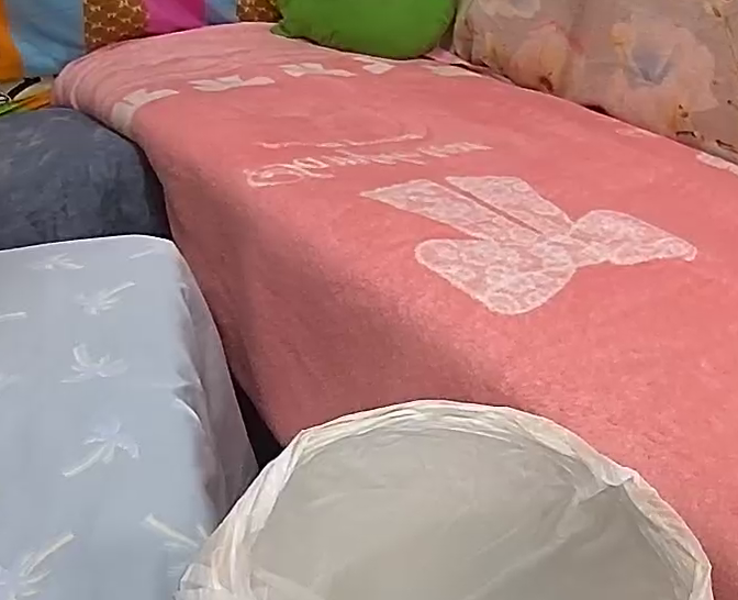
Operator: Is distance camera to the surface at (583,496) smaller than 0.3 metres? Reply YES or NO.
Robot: NO
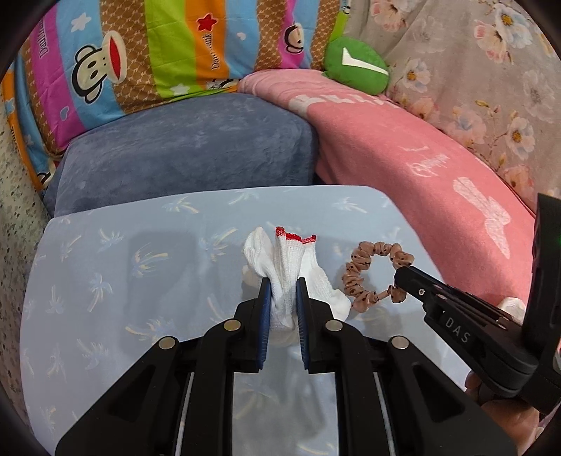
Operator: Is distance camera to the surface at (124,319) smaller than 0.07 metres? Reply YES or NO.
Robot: NO
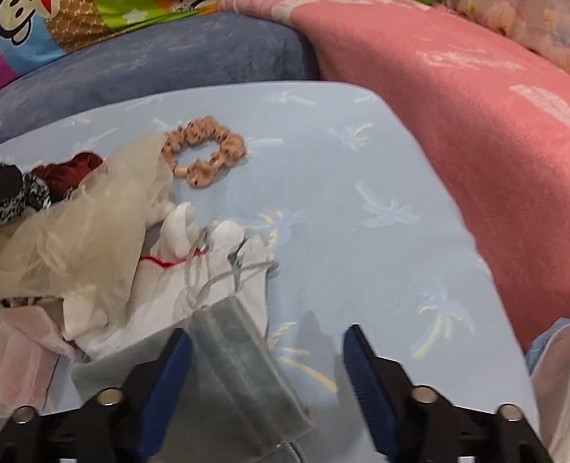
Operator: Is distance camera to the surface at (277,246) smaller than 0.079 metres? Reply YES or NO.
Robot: NO
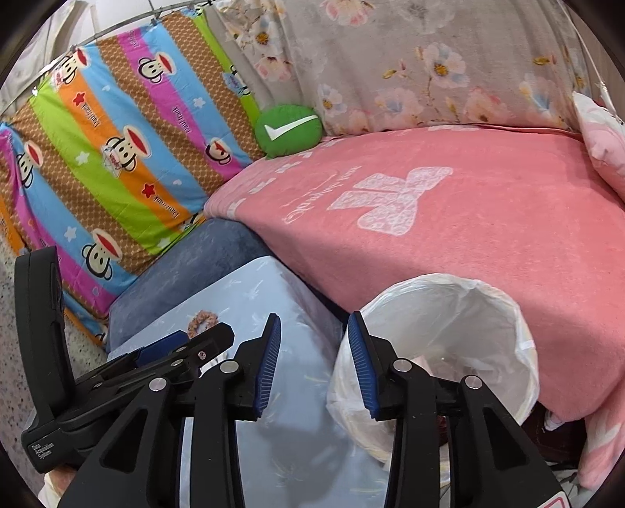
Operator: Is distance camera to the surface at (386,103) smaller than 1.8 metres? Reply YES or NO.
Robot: YES
